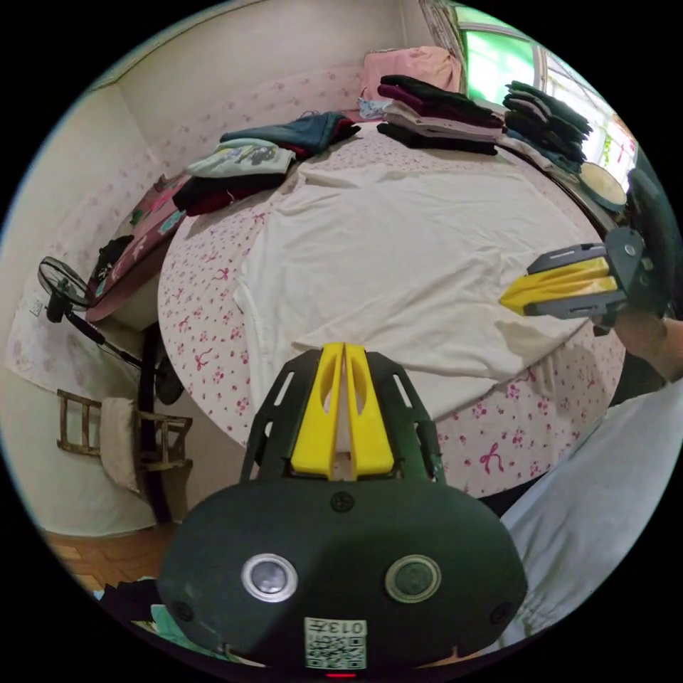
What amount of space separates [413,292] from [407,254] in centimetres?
6.1

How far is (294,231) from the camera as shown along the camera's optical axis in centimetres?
26.6

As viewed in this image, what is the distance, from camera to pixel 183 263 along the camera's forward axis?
11.88 inches

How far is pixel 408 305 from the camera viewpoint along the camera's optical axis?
0.195 meters

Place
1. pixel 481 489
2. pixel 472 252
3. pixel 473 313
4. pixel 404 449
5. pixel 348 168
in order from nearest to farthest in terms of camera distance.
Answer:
pixel 404 449, pixel 481 489, pixel 473 313, pixel 472 252, pixel 348 168

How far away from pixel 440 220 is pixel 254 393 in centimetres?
33.3

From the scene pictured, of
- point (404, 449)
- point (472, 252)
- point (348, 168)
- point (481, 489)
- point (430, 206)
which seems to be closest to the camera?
point (404, 449)

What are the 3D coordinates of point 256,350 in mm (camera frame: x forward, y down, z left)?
(201, 5, 94)

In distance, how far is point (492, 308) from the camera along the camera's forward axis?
0.181m

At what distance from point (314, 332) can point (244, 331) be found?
9.0 cm

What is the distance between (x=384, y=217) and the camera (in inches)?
10.00

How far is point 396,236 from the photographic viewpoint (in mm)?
236

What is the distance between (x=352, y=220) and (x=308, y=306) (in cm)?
15.6

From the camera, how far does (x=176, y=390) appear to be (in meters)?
0.980

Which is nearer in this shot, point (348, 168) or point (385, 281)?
point (385, 281)

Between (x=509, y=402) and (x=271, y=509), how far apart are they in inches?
8.25

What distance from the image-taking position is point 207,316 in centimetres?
23.7

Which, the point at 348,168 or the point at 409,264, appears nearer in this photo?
the point at 409,264

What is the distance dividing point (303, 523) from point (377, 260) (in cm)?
24.1

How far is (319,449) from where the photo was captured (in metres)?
0.064

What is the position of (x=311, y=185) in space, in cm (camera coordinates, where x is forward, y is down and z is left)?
(32.3, -32.3, 6.5)

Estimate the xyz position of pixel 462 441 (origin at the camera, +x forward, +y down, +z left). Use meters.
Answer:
(0.147, 0.084, -0.105)

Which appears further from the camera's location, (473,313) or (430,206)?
(430,206)
